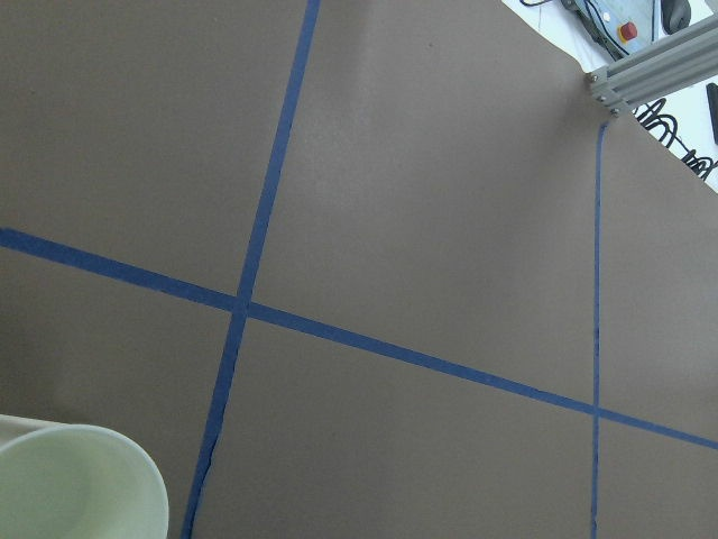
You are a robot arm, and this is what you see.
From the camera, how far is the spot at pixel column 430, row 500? About 15.4 inches
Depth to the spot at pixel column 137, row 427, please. About 11.1 inches
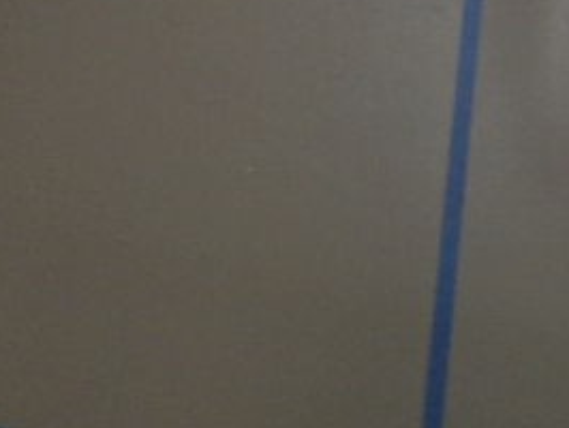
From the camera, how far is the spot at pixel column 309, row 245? About 16.5 inches
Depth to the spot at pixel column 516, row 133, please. About 18.6 inches
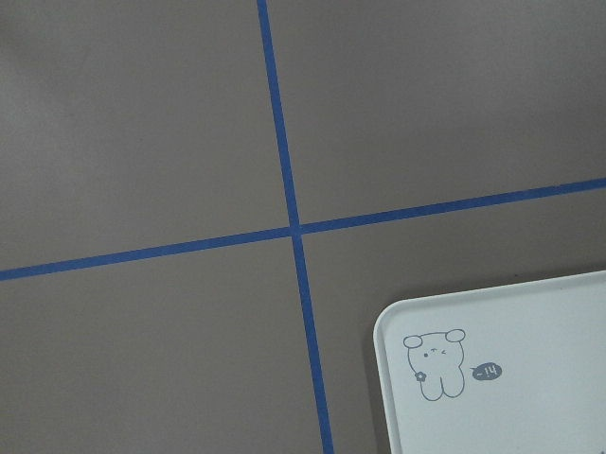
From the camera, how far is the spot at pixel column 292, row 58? About 18.3 inches
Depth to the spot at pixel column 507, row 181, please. About 17.5 inches
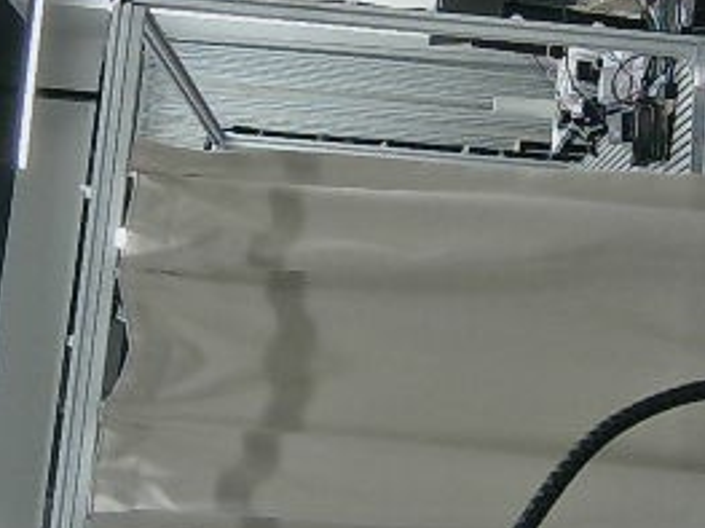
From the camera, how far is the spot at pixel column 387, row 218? About 75.2 inches
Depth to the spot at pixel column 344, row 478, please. About 74.6 inches
